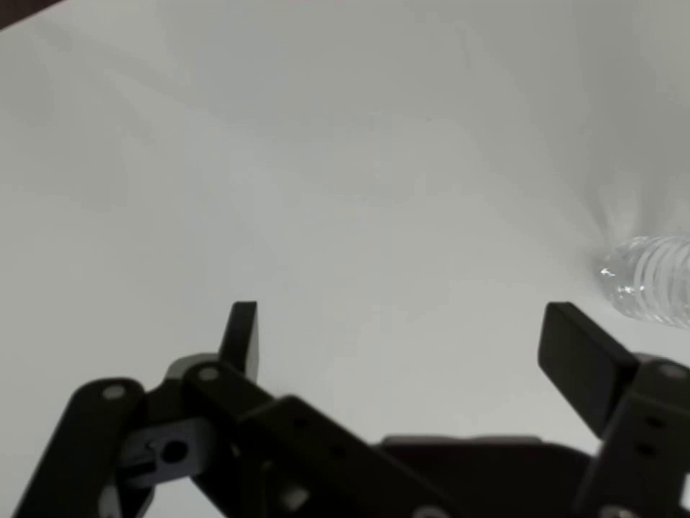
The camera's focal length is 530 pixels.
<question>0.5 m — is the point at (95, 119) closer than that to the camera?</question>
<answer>Yes.</answer>
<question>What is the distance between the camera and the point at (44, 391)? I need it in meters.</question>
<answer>0.345</answer>
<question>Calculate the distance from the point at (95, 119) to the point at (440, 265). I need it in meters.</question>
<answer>0.265</answer>
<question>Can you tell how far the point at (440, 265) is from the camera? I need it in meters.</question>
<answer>0.401</answer>
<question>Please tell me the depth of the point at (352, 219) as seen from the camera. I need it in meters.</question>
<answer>0.385</answer>
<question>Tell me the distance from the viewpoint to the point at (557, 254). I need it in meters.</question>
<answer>0.420</answer>
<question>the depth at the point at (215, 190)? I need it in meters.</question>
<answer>0.363</answer>
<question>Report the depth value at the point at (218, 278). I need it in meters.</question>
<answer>0.367</answer>
